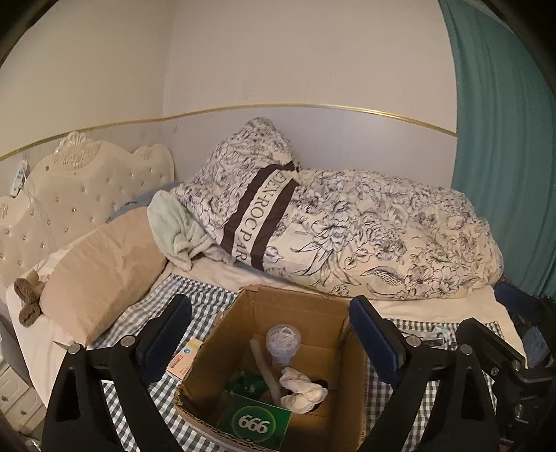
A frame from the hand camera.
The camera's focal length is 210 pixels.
### The spot at pixel (409,108) or the spot at pixel (154,180): which one is farther away from the camera?
The spot at pixel (154,180)

### The spot at pixel (148,252) or the spot at pixel (283,151): which one is farther away from the camera?
The spot at pixel (283,151)

### The spot at pixel (162,121) or the spot at pixel (139,276): which one is farther away from the camera?
The spot at pixel (162,121)

### How far does the spot at pixel (317,290) lie from the point of view of this shot? Round it.
Approx. 59 cm

### how far the spot at pixel (283,151) from the spot at pixel (409,108)
Round it.
Approx. 80 cm

